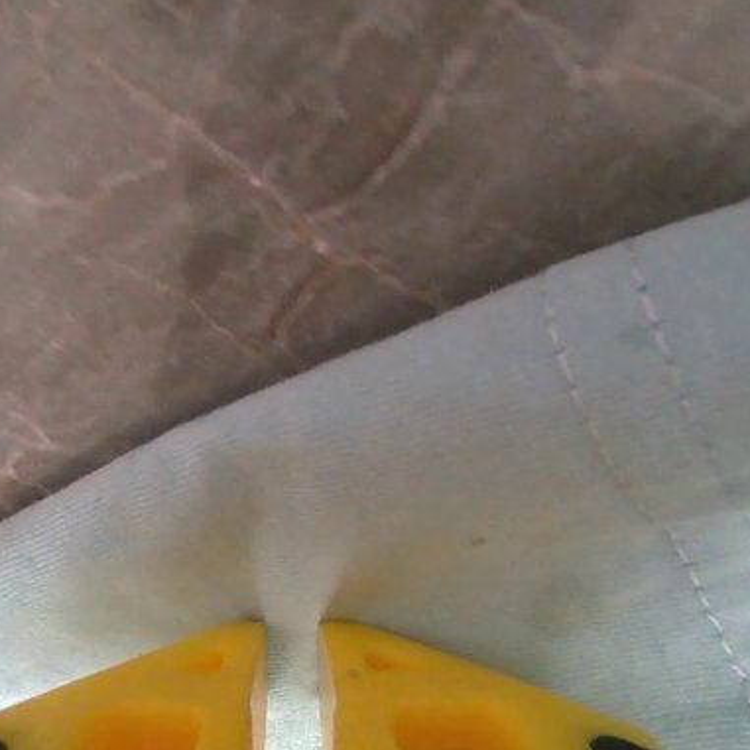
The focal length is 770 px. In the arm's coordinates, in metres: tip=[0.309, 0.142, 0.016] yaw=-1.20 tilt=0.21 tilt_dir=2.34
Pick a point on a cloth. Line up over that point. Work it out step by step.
Cloth: pixel (619, 481)
Spot straight below the gripper: (294, 655)
Error right in the picture ≈ 0.031 m
Error up in the picture ≈ 0.033 m
Picture right, in the arm's axes = (cos(yaw), sin(yaw)) = (cos(-1.20), sin(-1.20)) = (0.362, -0.932)
Picture up, in the arm's axes = (-sin(yaw), cos(yaw)) = (0.932, 0.362)
Move = error right × picture right + error up × picture up = 0.031 × (0.362, -0.932) + 0.033 × (0.932, 0.362) = (0.042, -0.017) m
Goal = tip + move = (0.309, 0.142) + (0.042, -0.017) = (0.351, 0.125) m
Length of the move = √(0.042² + (-0.017)²) = 0.045 m
Lined up before the move (within 0.02 m)? 0.045 ≥ 0.02, so no
